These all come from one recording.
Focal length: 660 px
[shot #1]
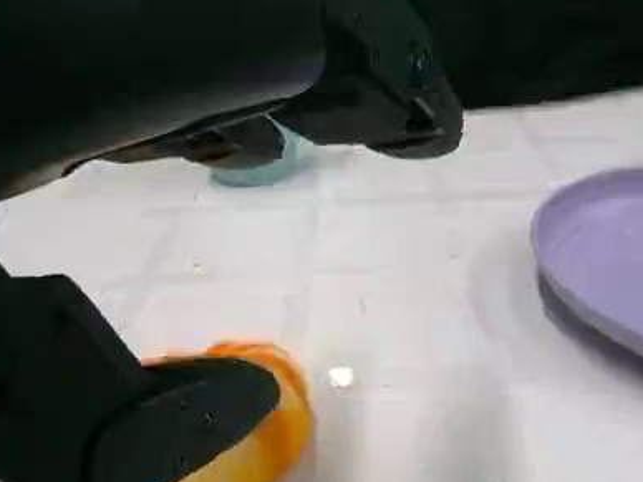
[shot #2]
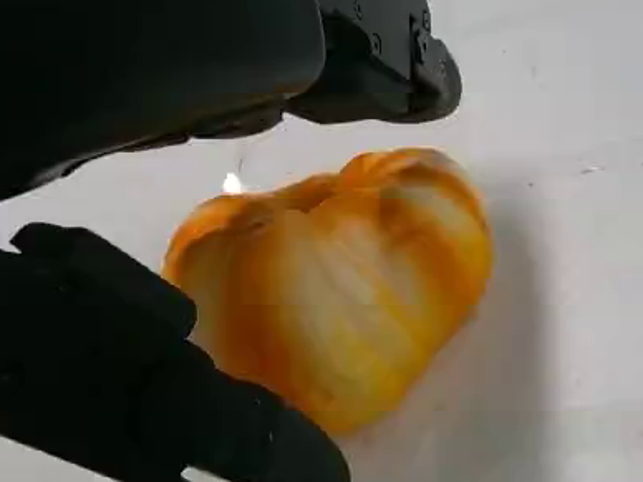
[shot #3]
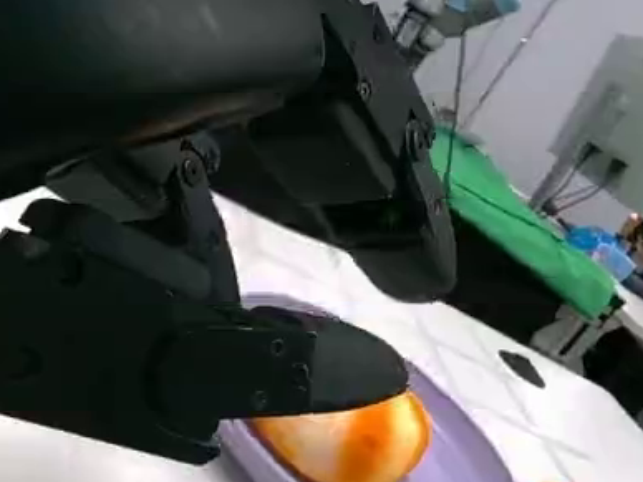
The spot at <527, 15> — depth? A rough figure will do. around 2167 mm
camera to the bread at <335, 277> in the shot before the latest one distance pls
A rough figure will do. around 157 mm
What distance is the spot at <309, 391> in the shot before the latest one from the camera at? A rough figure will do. around 154 mm
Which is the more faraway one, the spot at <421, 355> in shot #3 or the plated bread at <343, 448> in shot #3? the spot at <421, 355> in shot #3
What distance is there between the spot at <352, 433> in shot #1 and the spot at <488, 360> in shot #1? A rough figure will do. around 74 mm
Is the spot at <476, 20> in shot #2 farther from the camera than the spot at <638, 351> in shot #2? yes
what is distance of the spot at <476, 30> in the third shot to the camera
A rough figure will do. around 2171 mm
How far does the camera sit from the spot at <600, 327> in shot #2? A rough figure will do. around 174 mm
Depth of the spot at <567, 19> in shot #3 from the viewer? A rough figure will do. around 2178 mm
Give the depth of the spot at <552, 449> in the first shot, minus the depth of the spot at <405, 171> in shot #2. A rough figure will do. 66 mm
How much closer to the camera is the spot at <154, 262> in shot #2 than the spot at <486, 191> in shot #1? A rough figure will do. 182 mm
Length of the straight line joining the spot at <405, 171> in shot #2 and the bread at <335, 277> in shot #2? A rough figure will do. around 39 mm
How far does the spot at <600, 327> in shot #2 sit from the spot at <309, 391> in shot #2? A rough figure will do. around 82 mm
